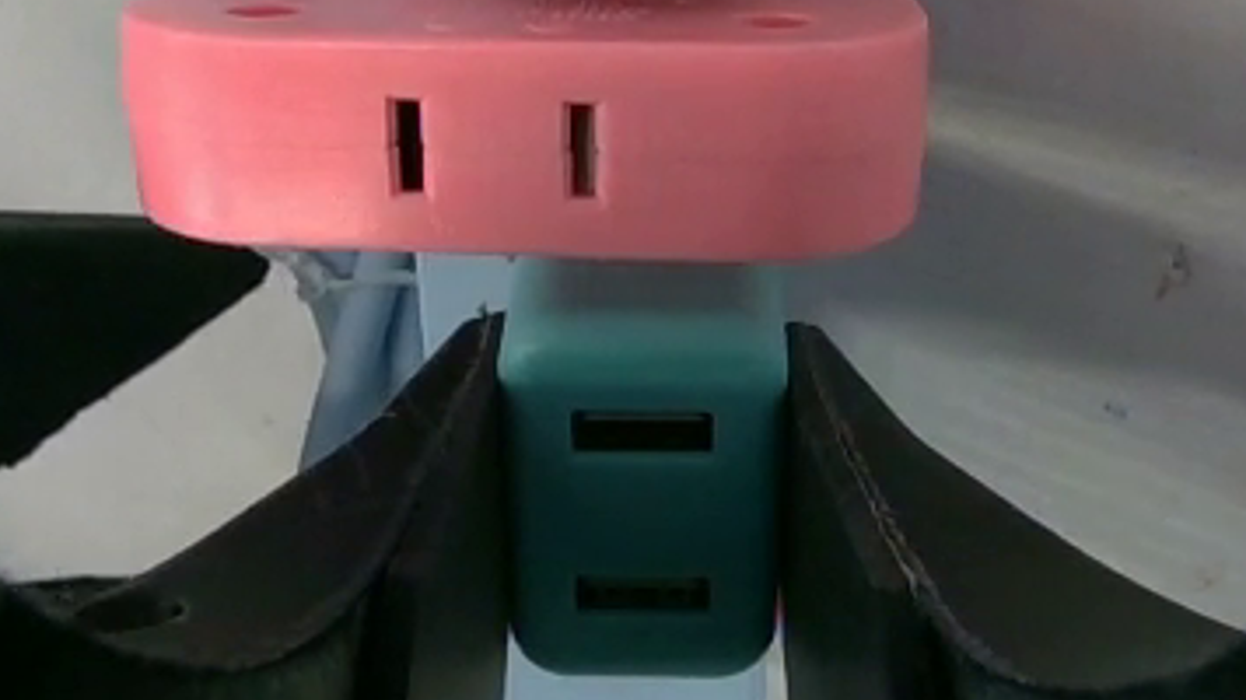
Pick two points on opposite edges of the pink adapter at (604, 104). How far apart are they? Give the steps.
Real size: about 6.2 cm
Edge pixels: (122, 94), (930, 111)
Apparent size = sqrt((930 - 122)^2 + (111 - 94)^2) = 808 px
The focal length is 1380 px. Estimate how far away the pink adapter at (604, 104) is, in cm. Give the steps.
Distance from the camera = focal length * real size / apparent size = 1380 * 6.2 / 808 = 10.6 cm
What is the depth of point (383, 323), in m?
0.20
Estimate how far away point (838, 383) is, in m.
0.12
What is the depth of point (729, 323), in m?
0.12
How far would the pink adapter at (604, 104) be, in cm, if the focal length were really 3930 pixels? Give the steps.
Distance from the camera = focal length * real size / apparent size = 3930 * 6.2 / 808 = 30.2 cm
